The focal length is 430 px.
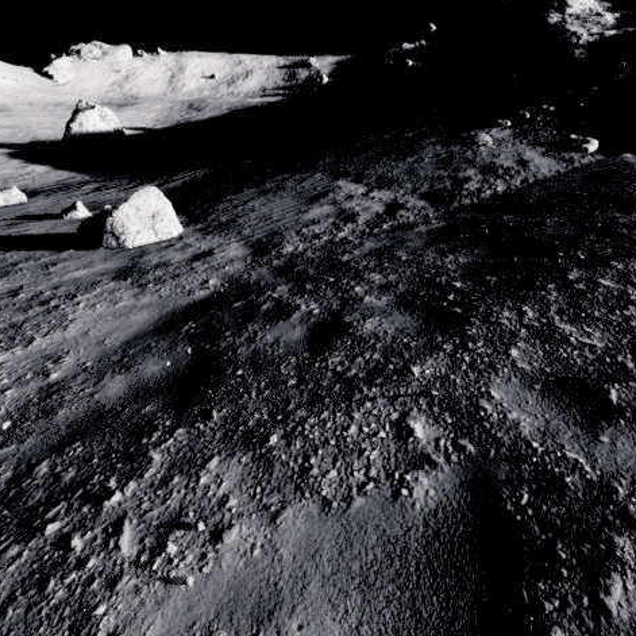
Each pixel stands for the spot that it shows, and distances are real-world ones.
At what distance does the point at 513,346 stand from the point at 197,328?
3.03 m

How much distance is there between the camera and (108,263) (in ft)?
24.1

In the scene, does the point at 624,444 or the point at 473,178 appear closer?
the point at 624,444

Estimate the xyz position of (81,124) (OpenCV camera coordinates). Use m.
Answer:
(-18.51, -15.24, 33.48)

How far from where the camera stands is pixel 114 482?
8.47 feet

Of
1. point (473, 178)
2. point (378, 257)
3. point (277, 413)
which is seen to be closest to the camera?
point (277, 413)

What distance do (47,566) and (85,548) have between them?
0.53 feet

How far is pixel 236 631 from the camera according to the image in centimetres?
178

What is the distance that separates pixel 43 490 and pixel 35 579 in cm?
65

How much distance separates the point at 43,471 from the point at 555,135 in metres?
14.2

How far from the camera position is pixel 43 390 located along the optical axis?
383 cm

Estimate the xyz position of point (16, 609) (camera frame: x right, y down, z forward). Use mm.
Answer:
(-1291, 1244, 1981)

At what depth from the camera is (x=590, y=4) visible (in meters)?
21.6

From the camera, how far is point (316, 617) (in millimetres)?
1782

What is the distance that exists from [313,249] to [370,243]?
0.92m

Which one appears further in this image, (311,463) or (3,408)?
(3,408)

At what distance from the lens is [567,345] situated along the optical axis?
3.09m

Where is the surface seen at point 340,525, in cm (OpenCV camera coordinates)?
(11, 97, 211)

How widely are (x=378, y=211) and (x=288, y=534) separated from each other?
7.36m

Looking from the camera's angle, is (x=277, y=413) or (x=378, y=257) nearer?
(x=277, y=413)

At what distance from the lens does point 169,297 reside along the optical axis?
556cm

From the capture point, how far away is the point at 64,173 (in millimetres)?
27800

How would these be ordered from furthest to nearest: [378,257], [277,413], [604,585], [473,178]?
1. [473,178]
2. [378,257]
3. [277,413]
4. [604,585]
